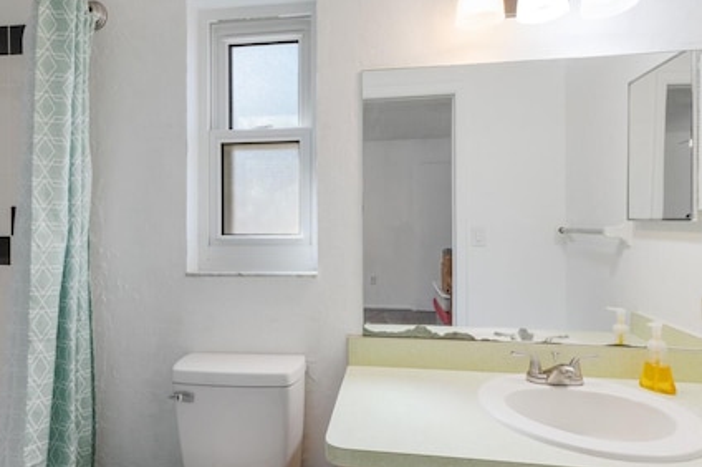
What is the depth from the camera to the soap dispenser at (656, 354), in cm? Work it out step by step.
Edges: (651, 322), (666, 395)
Real size across the view ~ 19.3 cm
Apparent size = sqrt((666 - 651)**2 + (395 - 322)**2) = 75 px
Focal length ~ 460 px
Distance = focal length * real size / apparent size = 460 * 19.3 / 75 = 118.4 cm
